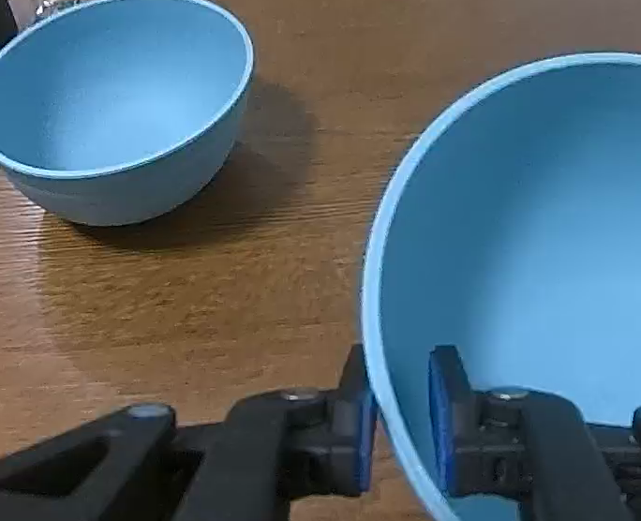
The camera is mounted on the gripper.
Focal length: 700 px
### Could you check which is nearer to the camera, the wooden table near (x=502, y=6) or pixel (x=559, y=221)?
pixel (x=559, y=221)

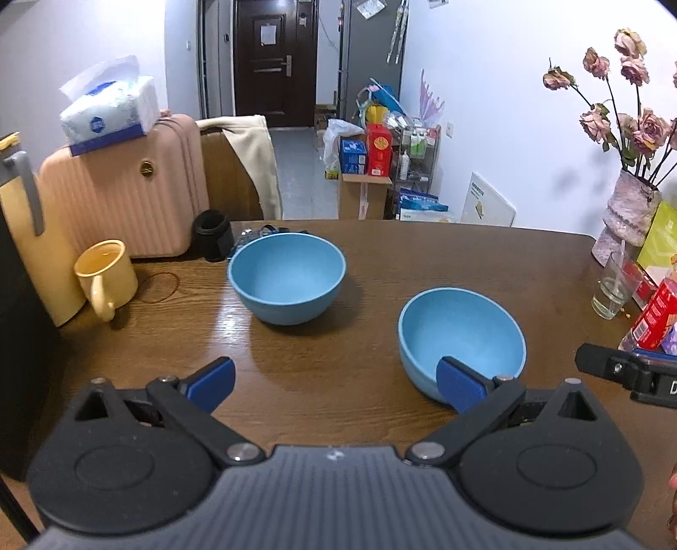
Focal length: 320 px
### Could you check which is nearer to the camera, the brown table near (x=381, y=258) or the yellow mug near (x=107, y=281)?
the yellow mug

